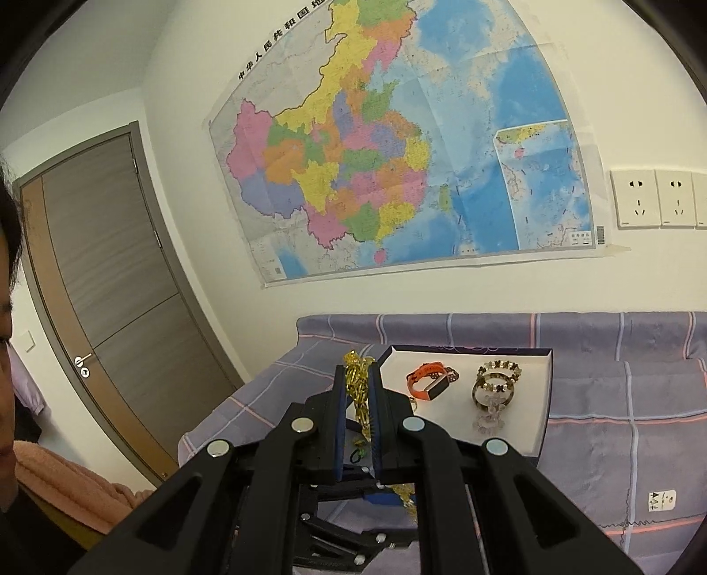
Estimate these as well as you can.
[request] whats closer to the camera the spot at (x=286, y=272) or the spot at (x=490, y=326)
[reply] Of the two, the spot at (x=286, y=272) and the spot at (x=490, y=326), the one nearest the camera is the spot at (x=490, y=326).
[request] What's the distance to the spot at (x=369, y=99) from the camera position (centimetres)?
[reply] In this image, the depth of the spot at (x=369, y=99) is roughly 37.9 cm.
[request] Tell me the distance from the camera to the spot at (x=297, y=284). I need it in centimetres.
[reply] By my estimate, the spot at (x=297, y=284) is 77.5 cm from the camera.
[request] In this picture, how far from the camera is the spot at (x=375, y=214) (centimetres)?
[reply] From the viewpoint of this photo, the spot at (x=375, y=214) is 50.3 cm away.
